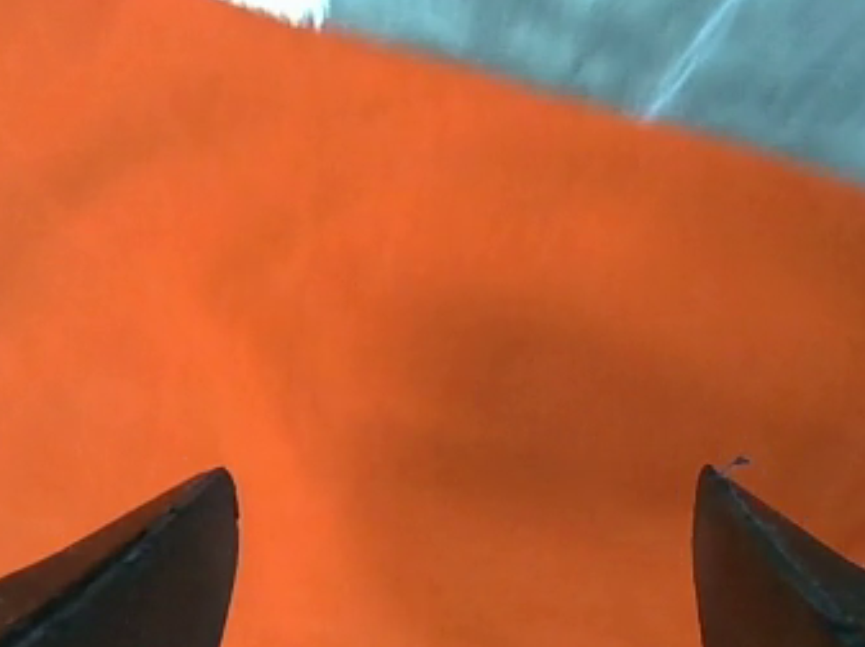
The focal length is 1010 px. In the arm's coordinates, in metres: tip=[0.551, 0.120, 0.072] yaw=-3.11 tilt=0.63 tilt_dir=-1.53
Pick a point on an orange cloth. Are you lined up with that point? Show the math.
Orange cloth: pixel (39, 234)
Where the gripper would land if lowered straight down: (472, 408)
Error right in the picture: about -0.080 m
Error up in the picture: about 0.034 m
Picture right, in the arm's axes = (cos(yaw), sin(yaw)) = (cos(-3.11), sin(-3.11)) = (-1.000, -0.032)
Picture up, in the arm's axes = (-sin(yaw), cos(yaw)) = (0.032, -1.000)
Move = error right * picture right + error up * picture up = -0.080 * (-1.000, -0.032) + 0.034 * (0.032, -1.000) = (0.081, -0.031) m
Target = tip + move = (0.551, 0.120) + (0.081, -0.031) = (0.632, 0.089) m
Distance to move = sqrt(0.081^2 + (-0.031)^2) = 0.087 m
Lined up (within 0.02 m)? 0.087 >= 0.02, so no
